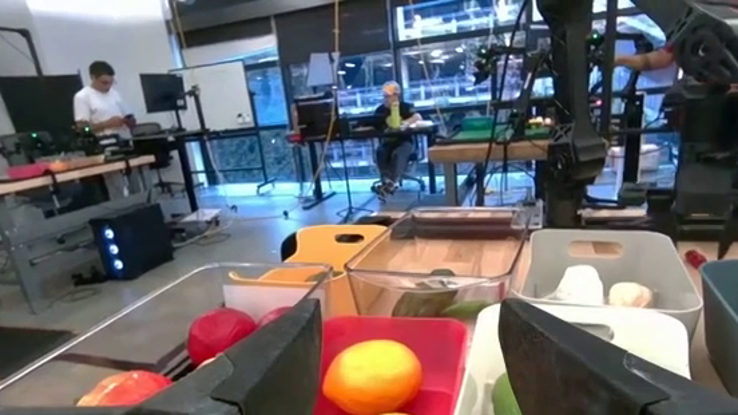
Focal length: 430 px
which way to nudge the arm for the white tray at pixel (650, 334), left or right right
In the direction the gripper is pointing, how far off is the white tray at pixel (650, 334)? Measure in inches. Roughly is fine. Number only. 7
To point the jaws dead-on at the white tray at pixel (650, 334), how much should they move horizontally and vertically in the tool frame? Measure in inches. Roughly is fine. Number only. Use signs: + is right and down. (7, 4)
